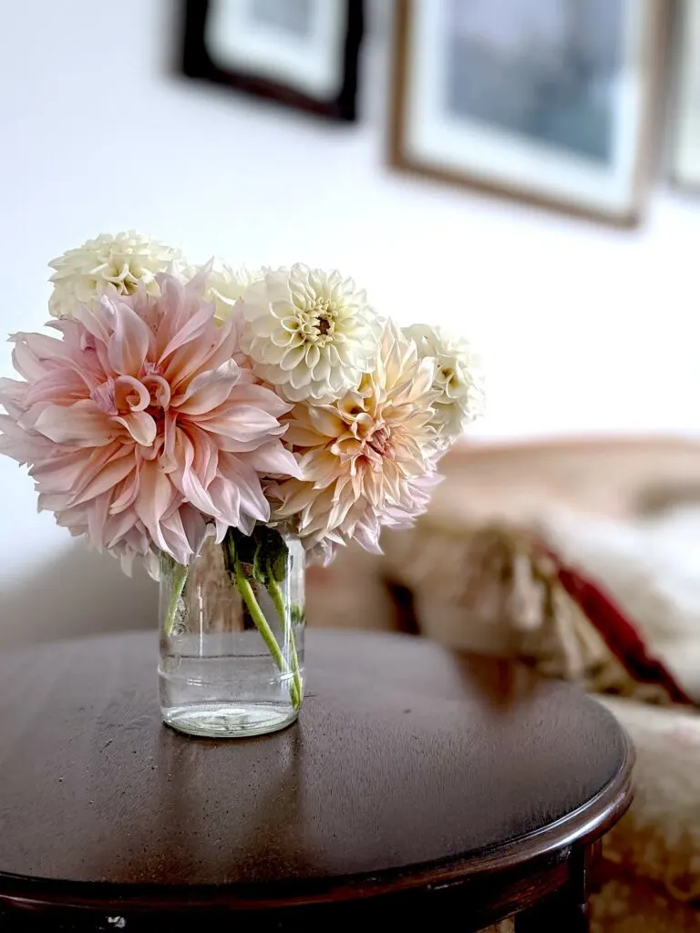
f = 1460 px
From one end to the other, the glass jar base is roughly 75 mm.
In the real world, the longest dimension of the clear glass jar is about 120 mm.
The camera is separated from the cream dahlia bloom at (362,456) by 768 mm.
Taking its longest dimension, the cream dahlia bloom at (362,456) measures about 124 mm.
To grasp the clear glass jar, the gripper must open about 80 mm.
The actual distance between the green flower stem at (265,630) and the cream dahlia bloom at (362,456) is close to 119 mm.
